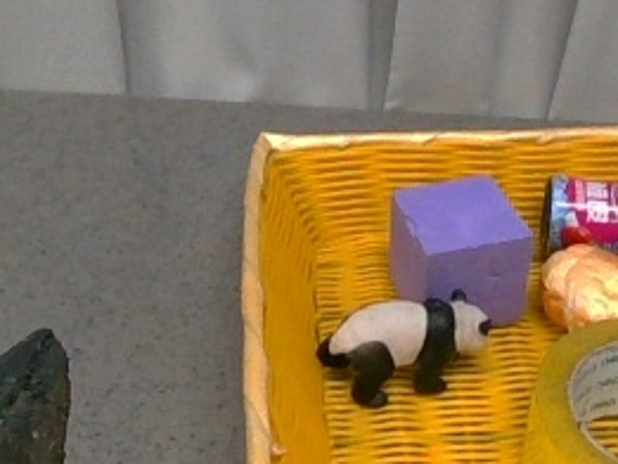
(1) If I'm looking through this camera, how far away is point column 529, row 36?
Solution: 68.3 centimetres
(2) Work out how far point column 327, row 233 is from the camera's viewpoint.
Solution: 56.5 centimetres
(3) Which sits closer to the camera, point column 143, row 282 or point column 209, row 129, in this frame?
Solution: point column 143, row 282
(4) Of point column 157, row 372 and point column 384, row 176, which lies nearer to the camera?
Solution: point column 157, row 372
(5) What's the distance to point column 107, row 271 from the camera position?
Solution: 55.8 centimetres
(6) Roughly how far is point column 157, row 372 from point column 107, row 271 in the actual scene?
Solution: 9.4 centimetres
